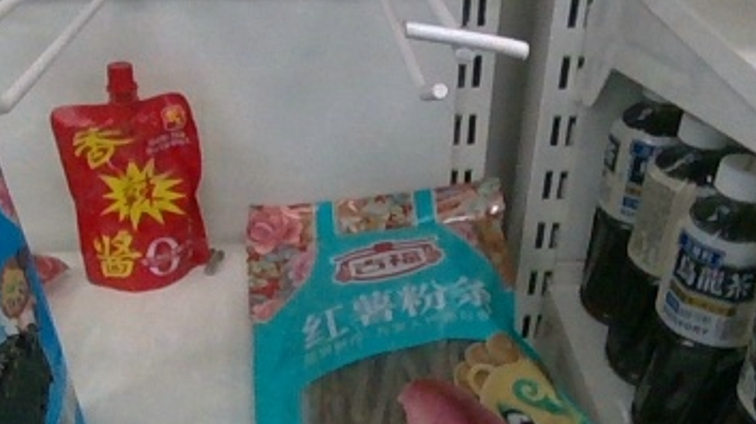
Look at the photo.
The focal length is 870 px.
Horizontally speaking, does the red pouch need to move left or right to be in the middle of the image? right
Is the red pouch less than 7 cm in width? no
